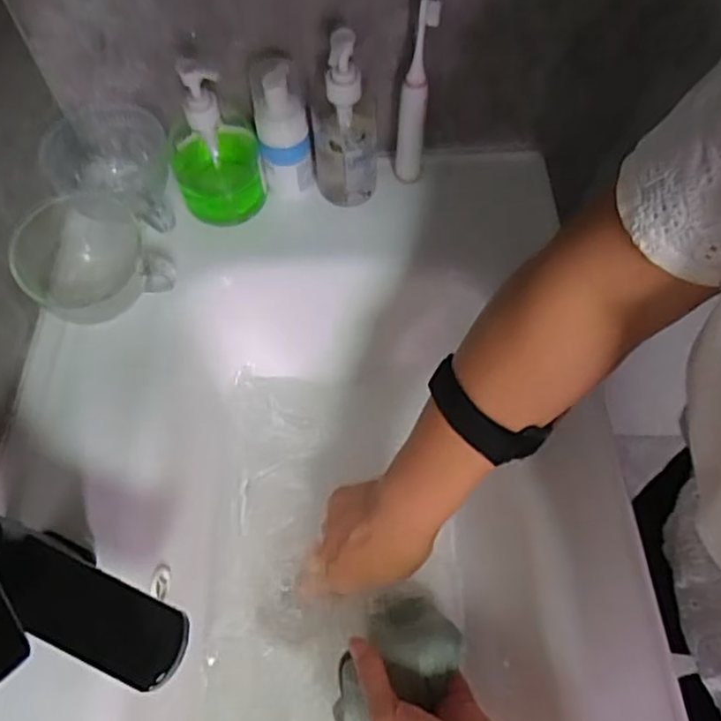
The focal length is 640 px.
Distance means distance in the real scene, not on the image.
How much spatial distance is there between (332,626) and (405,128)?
43.2 centimetres

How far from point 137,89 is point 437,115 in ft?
0.936

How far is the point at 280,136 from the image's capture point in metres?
0.547

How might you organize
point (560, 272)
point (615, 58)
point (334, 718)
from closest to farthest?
point (560, 272) < point (334, 718) < point (615, 58)

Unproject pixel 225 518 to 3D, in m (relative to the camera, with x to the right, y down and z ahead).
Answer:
(-0.123, 0.138, 0.596)

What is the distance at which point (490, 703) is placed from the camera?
0.513 metres

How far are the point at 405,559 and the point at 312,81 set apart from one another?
41.6 cm

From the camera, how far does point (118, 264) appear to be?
0.573 m

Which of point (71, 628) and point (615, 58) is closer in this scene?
point (71, 628)

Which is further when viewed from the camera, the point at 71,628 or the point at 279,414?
the point at 279,414

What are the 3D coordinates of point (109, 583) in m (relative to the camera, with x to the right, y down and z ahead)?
(-0.140, 0.121, 0.369)

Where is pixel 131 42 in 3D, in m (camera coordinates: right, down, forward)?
(-0.201, -0.277, 0.516)

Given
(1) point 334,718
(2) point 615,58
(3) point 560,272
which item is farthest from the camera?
(2) point 615,58

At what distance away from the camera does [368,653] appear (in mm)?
466

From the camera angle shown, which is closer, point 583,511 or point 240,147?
point 583,511

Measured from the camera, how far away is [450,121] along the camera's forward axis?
608 mm

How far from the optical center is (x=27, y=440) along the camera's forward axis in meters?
0.520

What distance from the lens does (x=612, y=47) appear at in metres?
0.549

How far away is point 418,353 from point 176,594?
0.988ft

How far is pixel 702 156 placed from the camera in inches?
10.64

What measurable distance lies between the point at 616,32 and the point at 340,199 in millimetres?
285

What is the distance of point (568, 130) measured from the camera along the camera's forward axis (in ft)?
2.050

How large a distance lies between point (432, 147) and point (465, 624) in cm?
43.0
